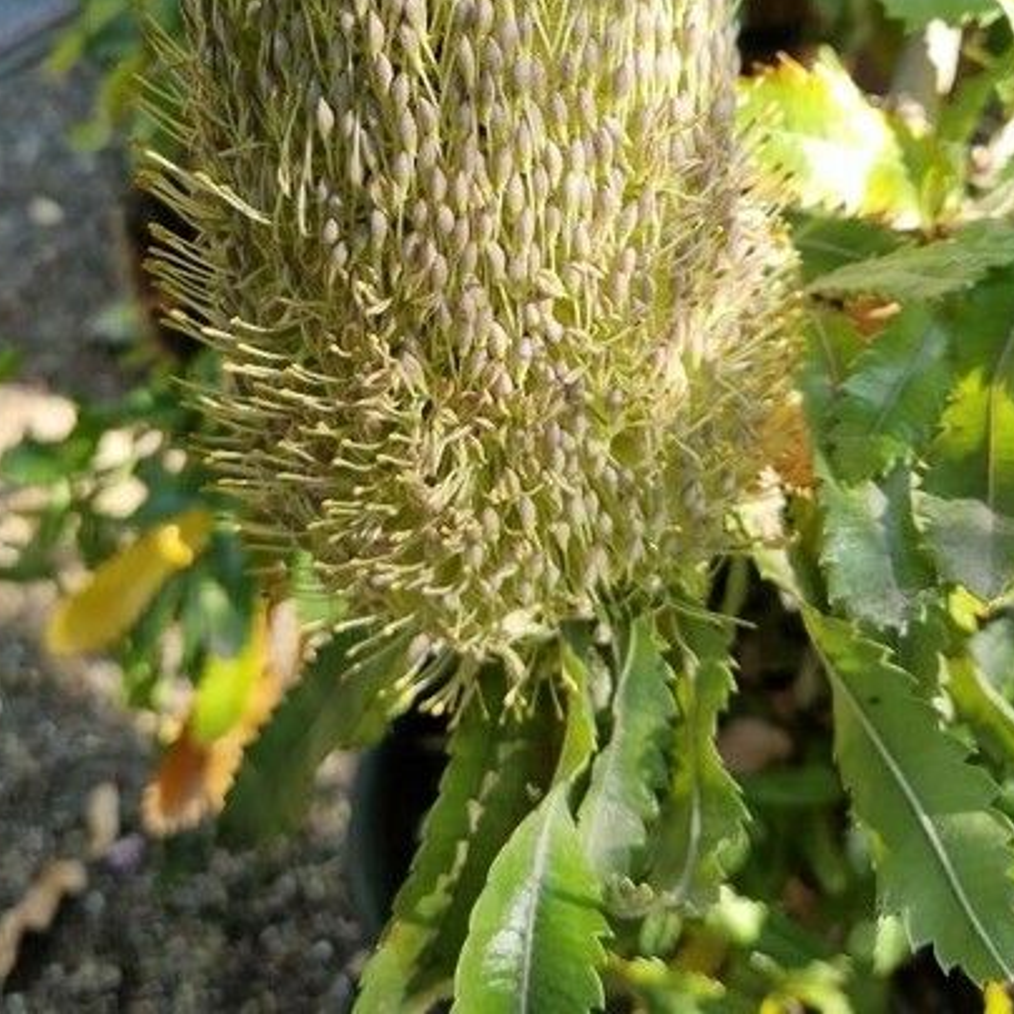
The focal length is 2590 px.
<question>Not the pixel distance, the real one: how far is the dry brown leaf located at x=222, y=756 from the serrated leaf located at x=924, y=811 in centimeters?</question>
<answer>The distance from the dry brown leaf located at x=222, y=756 to the serrated leaf located at x=924, y=811 is 20 centimeters.</answer>
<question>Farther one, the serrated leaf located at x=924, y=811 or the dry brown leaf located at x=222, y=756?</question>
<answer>Between the serrated leaf located at x=924, y=811 and the dry brown leaf located at x=222, y=756, the greater distance from the camera belongs to the dry brown leaf.</answer>
